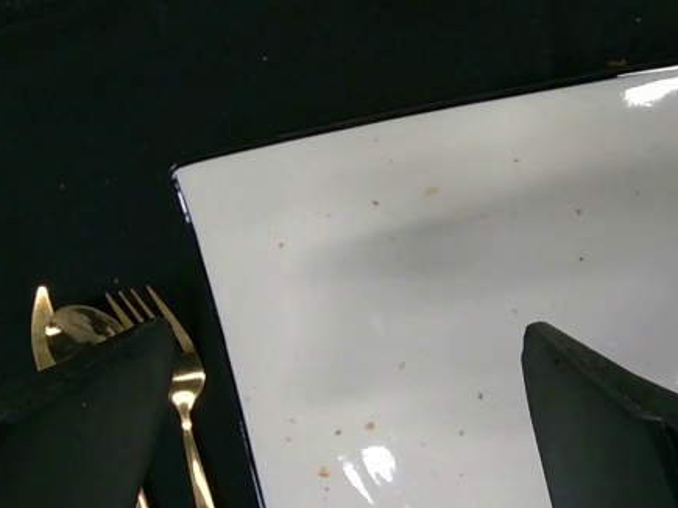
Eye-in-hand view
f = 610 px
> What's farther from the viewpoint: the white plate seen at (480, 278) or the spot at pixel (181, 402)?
the spot at pixel (181, 402)
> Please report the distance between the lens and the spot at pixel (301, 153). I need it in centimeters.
21.3 centimeters
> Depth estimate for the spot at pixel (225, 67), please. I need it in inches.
8.9 inches
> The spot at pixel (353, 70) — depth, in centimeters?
21.6 centimeters
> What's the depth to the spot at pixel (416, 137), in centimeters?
20.8 centimeters
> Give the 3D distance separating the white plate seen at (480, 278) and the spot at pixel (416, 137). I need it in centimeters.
5.4 centimeters
